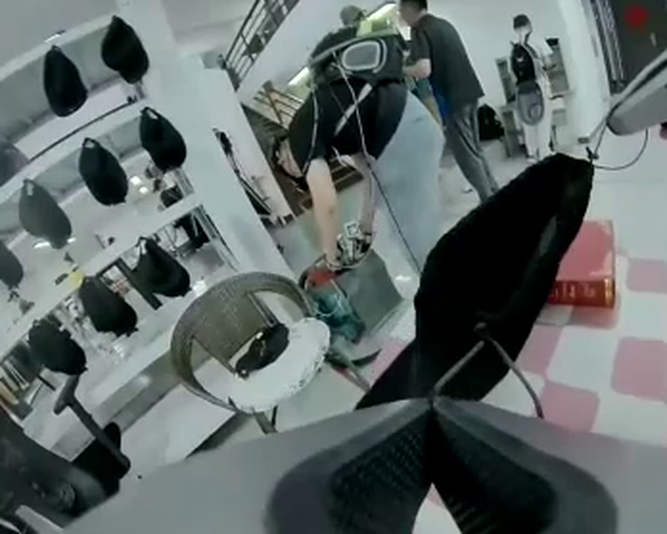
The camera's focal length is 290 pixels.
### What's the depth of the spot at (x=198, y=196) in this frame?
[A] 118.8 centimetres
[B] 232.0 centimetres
A

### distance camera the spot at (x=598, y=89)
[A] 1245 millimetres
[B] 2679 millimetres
B

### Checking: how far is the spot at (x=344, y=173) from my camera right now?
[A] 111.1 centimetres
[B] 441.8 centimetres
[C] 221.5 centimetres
B

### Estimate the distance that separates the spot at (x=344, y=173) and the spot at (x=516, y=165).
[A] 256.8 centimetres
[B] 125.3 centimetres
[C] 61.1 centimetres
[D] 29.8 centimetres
A

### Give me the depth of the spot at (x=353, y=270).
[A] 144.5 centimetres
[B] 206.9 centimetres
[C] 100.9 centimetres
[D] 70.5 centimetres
A

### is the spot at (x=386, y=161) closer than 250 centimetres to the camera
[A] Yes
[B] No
A

